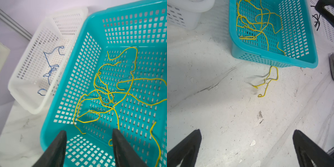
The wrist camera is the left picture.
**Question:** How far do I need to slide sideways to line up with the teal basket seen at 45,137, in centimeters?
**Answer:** Maybe 9.3 centimeters left.

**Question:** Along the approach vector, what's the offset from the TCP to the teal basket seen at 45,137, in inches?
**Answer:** 2.9 inches from the fingertips.

